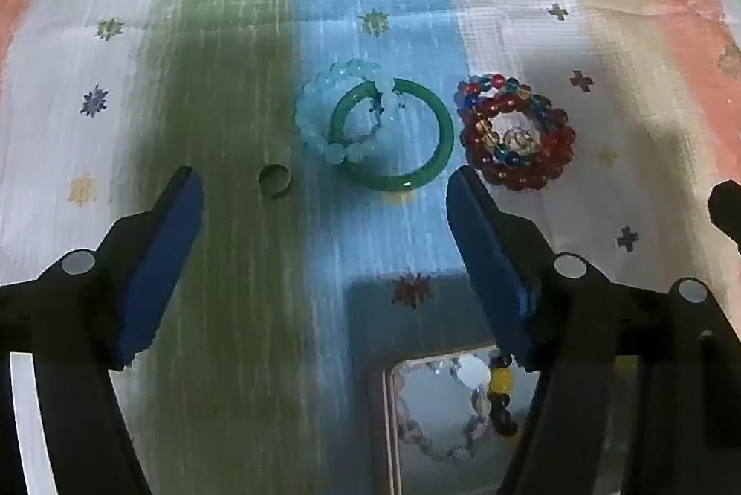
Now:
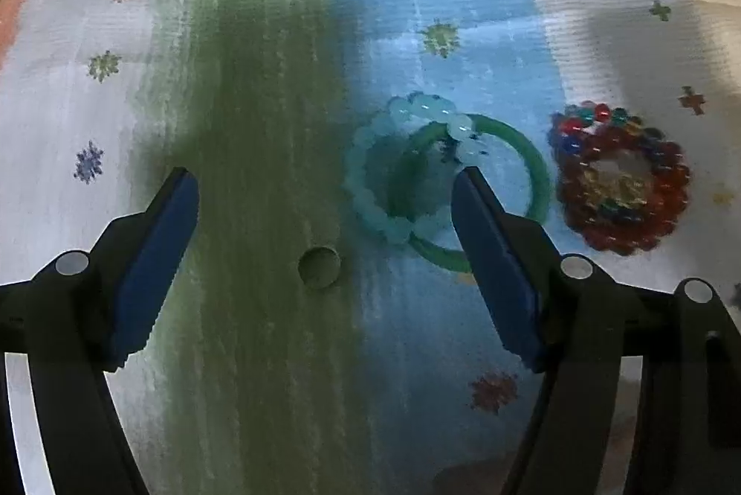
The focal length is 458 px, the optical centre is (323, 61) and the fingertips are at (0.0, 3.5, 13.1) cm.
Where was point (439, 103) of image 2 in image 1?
[370, 67]
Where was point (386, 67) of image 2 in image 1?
[332, 41]
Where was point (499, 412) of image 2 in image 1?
[416, 306]
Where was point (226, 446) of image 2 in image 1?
[196, 325]
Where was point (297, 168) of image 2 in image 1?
[260, 109]
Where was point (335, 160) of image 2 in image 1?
[289, 104]
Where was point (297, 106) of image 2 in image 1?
[263, 66]
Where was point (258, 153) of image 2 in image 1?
[231, 97]
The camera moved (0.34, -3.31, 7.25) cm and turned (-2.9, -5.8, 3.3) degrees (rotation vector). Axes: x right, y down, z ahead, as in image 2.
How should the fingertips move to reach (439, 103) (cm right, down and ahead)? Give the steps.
Match in image 1: (370, 67)
Lens distortion: small
Without the rotation = (370, 67) rotated by (2.9, 5.8, -3.3) degrees = (417, 40)
Disparity in y = 40 - 103 = -63 px
Pixels from centre = 40 - 61 = -21 px
Depth = (focal length * move down - pixels from centre * move ahead) / disparity = (458 * (-3.31) - (-21) * 7.25) / (-63) = (-1515.98 - (-152.25)) / (-63) = -1363.73 / (-63) = 21.6 cm
Right of the camera = (x - centre x) * depth / focal length = (439 - 323) * 21.6 / 458 = 5.5 cm
Down from the camera = (y - centre y) * depth / focal length = (103 - 61) * 21.6 / 458 = 2.0 cm
Offset = (right, down, depth) - fingertips = (5.5, 2.0, 21.6) - (0.0, 3.5, 13.1) = (5.5, -1.5, 8.5) cm
Would closing now pinch that exact spot? no
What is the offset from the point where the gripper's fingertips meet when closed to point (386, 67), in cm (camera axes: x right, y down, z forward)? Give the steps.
Match in image 1: (332, 41)
Lens distortion: small
Without the rotation = (332, 41) rotated by (2.9, 5.8, -3.3) degrees = (377, 16)
Disparity in y = 16 - 67 = -51 px
Pixels from centre = 16 - 61 = -45 px
Depth = (focal length * move down - pixels from centre * move ahead) / disparity = (458 * (-3.31) - (-45) * 7.25) / (-51) = (-1515.98 - (-326.25)) / (-51) = -1189.73 / (-51) = 23.3 cm
Right of the camera = (x - centre x) * depth / focal length = (386 - 323) * 23.3 / 458 = 3.2 cm
Down from the camera = (y - centre y) * depth / focal length = (67 - 61) * 23.3 / 458 = 0.3 cm
Offset = (right, down, depth) - fingertips = (3.2, 0.3, 23.3) - (0.0, 3.5, 13.1) = (3.2, -3.2, 10.2) cm
Would closing now pinch that exact spot? no
